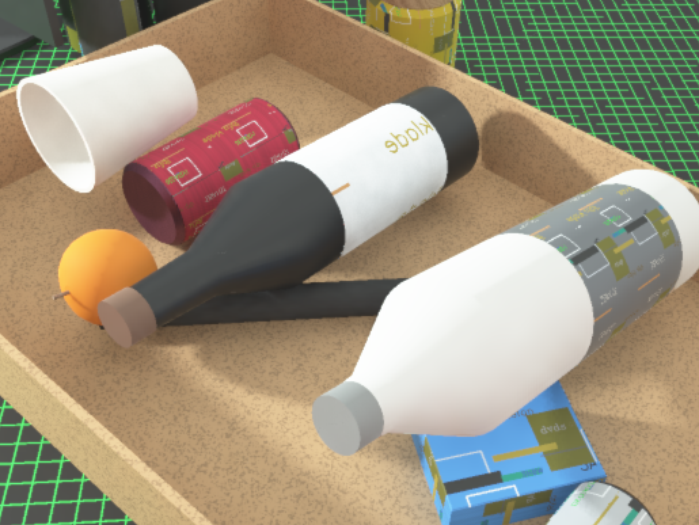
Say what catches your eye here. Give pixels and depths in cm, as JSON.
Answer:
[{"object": "bottle", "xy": [516, 312], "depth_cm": 42.0}, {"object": "jar", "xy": [417, 3], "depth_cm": 72.8}]

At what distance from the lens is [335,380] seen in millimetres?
559

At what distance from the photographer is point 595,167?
0.640 metres

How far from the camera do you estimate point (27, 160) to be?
0.700m

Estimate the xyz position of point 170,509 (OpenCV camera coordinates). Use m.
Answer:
(-0.086, 0.120, 0.423)

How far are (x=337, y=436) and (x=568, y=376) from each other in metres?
0.228

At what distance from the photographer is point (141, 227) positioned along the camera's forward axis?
0.664m

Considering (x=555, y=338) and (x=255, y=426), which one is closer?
(x=555, y=338)

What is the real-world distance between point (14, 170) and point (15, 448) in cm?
25.5

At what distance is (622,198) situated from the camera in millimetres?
530

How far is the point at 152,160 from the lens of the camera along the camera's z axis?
61.5cm

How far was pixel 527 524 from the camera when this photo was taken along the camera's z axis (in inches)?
19.07

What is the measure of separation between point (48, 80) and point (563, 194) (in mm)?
379

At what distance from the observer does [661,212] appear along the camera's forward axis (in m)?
0.533

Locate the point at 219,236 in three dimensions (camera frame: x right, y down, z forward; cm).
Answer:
(-7.8, -1.5, 52.9)

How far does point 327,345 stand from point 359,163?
0.401ft
